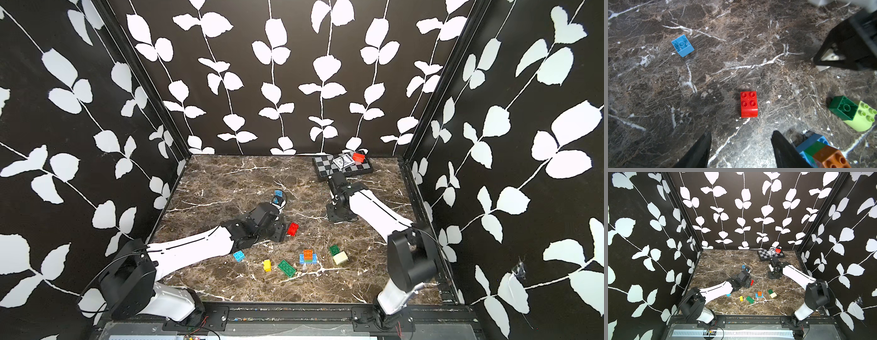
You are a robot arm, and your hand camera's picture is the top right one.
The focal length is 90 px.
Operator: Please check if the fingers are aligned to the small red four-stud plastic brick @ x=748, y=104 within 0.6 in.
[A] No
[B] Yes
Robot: [A]
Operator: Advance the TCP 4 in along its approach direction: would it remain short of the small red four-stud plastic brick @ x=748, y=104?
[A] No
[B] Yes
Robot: [A]
